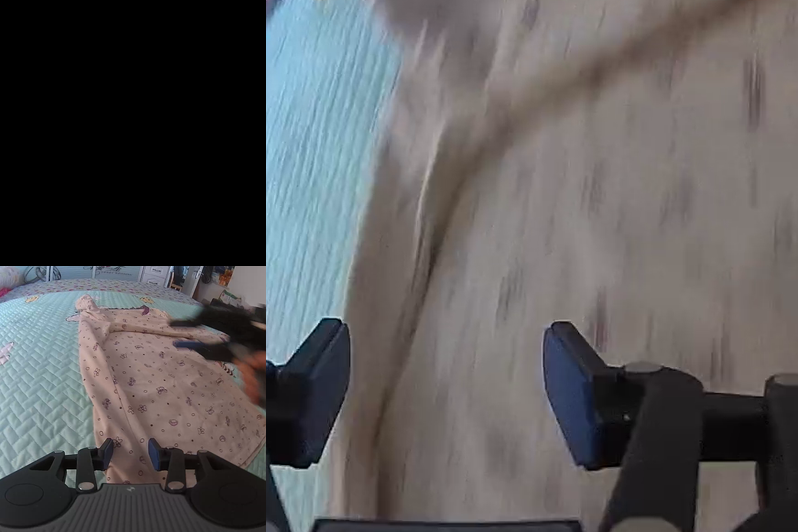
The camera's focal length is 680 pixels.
In this photo, of pixel (x=486, y=392) and pixel (x=538, y=135), the one closer to the camera is pixel (x=486, y=392).
Comparing how far pixel (x=655, y=116) and pixel (x=453, y=221) are from the camera, the nearer is pixel (x=655, y=116).
The actual distance between pixel (x=700, y=350) and pixel (x=538, y=135) is close to 134 millimeters.
In this image, pixel (x=516, y=304) is behind pixel (x=700, y=350) by roughly 61 millimeters.
The depth of pixel (x=382, y=422) is 298 millimeters.
Going straight from pixel (x=453, y=221) to pixel (x=486, y=392) covers 97 millimeters.
